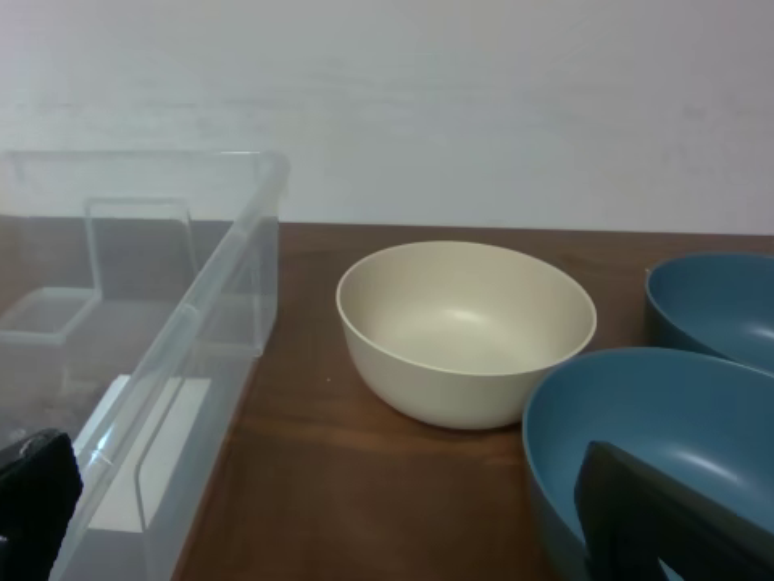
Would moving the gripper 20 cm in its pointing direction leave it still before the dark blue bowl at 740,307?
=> yes
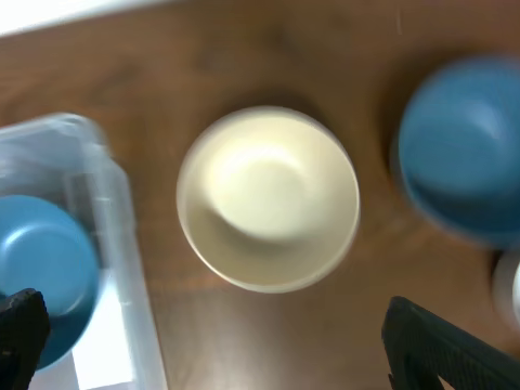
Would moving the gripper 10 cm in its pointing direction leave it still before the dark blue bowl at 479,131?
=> yes
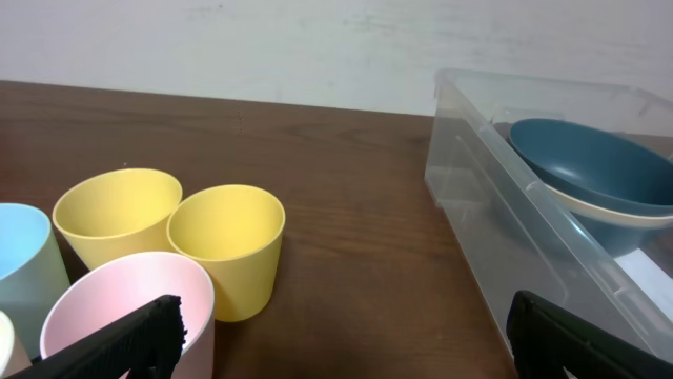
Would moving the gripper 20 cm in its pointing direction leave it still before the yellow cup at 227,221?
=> no
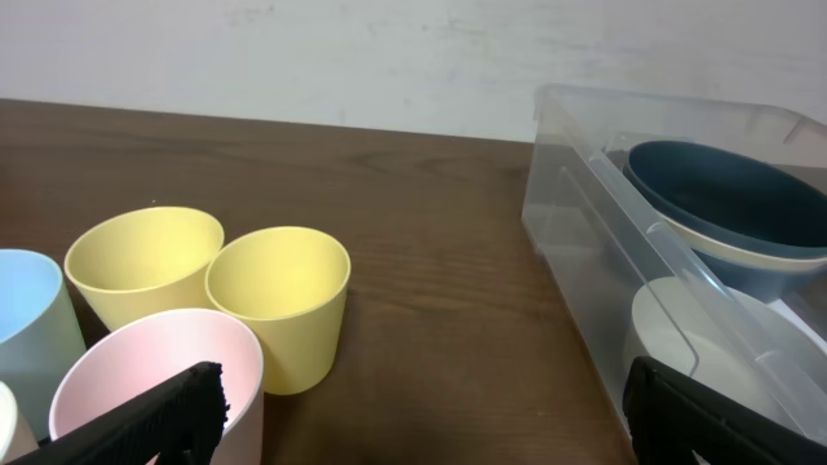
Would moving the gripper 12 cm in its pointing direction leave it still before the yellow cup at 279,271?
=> yes
